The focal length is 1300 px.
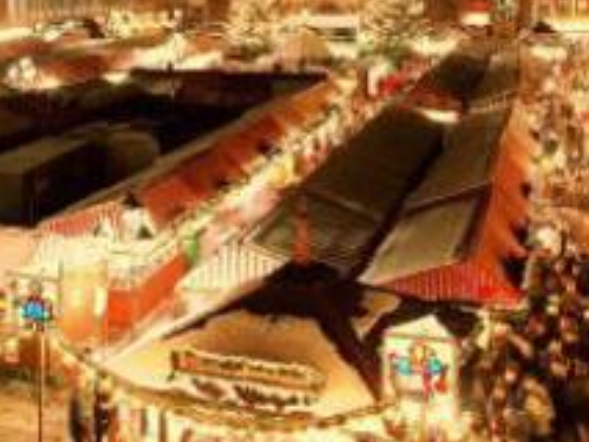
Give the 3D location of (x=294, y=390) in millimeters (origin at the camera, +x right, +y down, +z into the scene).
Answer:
(2, 1876, 14625)

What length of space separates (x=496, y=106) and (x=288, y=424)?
2583 centimetres

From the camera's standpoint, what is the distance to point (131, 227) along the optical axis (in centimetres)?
2087

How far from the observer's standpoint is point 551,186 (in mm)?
32575

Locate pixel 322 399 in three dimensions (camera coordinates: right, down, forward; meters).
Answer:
(0.31, 1.96, 14.58)

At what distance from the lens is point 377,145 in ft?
102

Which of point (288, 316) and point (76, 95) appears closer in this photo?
point (288, 316)

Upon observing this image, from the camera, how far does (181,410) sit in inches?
569

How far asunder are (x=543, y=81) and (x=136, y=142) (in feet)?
118

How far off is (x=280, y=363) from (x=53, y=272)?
599 centimetres

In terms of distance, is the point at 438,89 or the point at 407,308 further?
the point at 438,89

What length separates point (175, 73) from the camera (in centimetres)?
4750

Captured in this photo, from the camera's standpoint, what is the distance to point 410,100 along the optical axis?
42.2 metres

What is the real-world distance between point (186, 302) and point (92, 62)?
124 feet

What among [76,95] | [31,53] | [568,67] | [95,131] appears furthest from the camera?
[568,67]

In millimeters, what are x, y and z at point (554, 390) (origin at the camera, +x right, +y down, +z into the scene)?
(3530, 2293, 17833)

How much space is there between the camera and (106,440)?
662 inches

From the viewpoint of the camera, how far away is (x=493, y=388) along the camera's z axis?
1724 centimetres

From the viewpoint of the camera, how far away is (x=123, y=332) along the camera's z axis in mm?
19816

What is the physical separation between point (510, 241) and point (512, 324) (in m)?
2.61

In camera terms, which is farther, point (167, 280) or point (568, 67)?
point (568, 67)

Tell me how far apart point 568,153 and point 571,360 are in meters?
21.3

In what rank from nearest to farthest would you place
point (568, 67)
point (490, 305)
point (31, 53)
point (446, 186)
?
1. point (490, 305)
2. point (446, 186)
3. point (31, 53)
4. point (568, 67)
